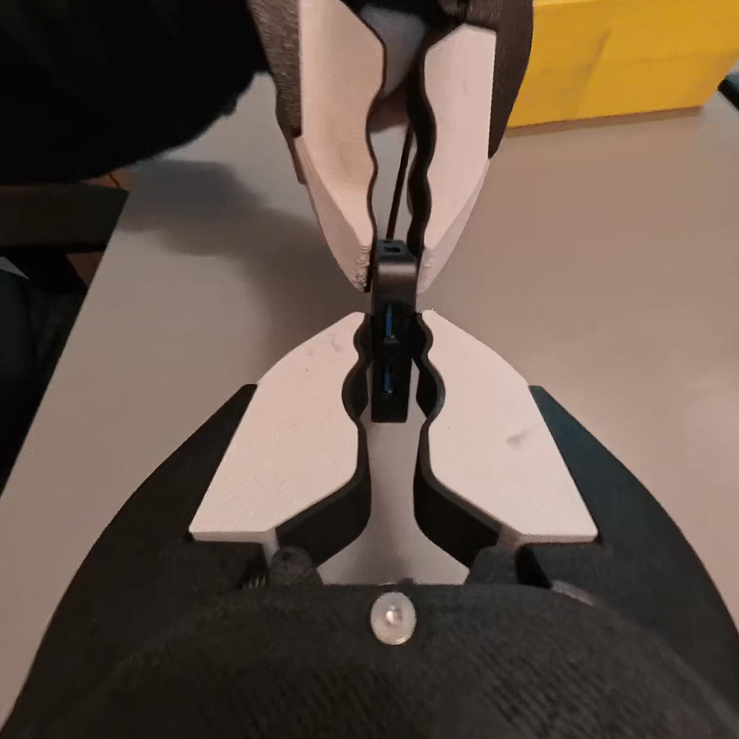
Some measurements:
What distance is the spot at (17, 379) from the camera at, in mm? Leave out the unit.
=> 329
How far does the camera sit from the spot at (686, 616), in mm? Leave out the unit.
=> 54
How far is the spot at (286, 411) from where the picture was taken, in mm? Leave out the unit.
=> 89
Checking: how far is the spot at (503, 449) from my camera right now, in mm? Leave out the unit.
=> 78
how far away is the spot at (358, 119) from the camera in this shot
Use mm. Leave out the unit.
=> 125
